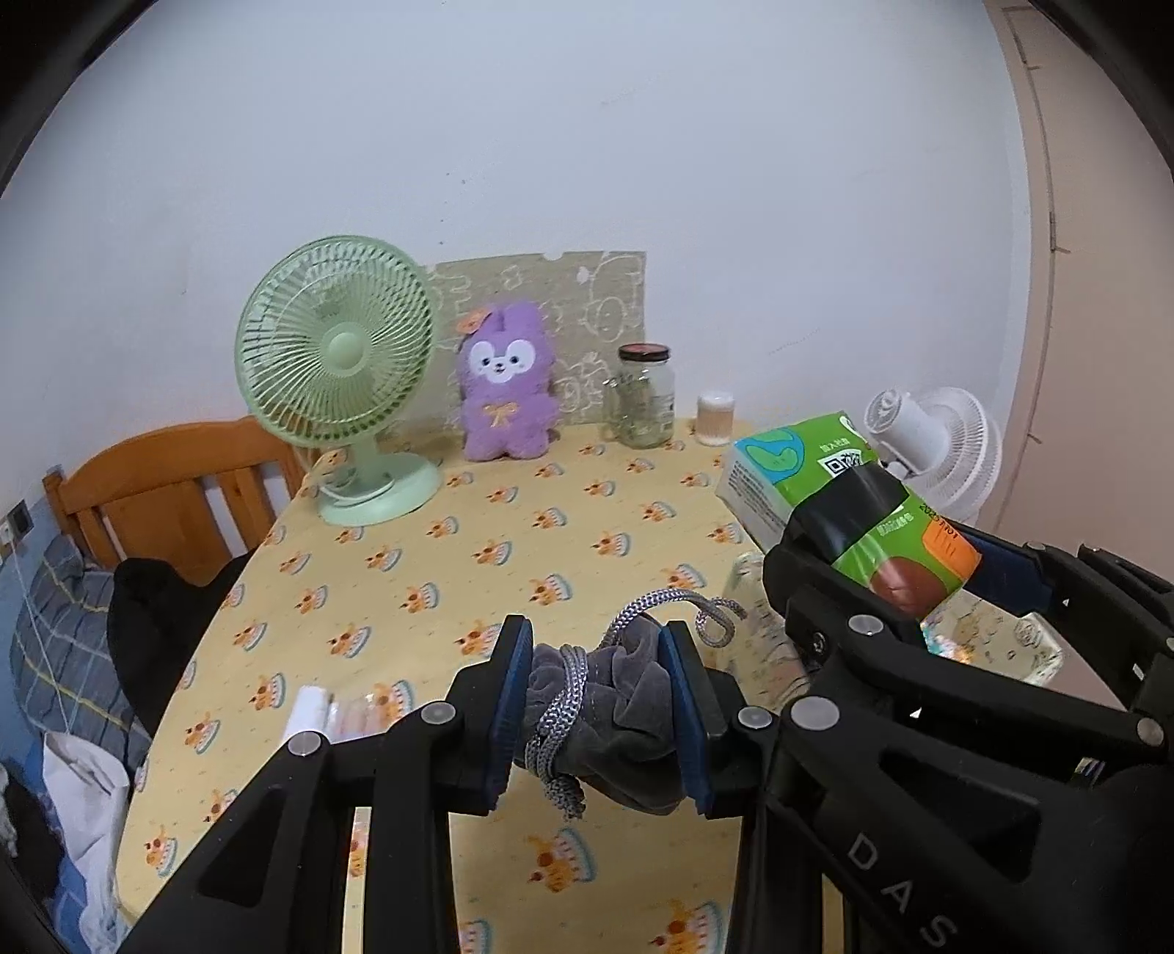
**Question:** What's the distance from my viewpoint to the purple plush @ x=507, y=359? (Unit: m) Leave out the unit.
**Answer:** 0.577

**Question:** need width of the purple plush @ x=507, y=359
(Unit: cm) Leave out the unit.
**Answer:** 12.4

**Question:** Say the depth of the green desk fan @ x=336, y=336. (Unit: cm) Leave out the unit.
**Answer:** 34.2

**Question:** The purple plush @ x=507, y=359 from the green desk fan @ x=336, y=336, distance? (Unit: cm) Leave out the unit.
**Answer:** 26.7

